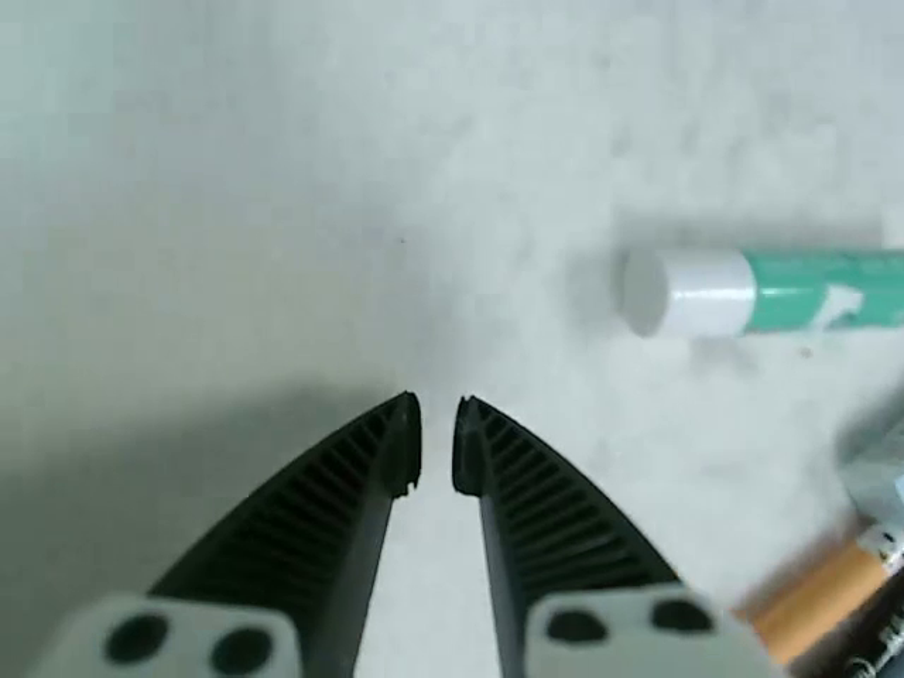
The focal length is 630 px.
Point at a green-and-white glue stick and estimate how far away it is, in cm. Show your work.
Pixel: (682, 293)
Edges: (763, 250), (763, 331)
Span in the image = 331 - 250 = 81 px
Real span ≈ 2.0 cm
Distance from the camera = focal length * real span / span in the image = 630 * 2.0 / 81 = 15.6 cm
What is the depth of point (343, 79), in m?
0.143
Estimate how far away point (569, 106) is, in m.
0.156
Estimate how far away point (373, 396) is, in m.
0.147
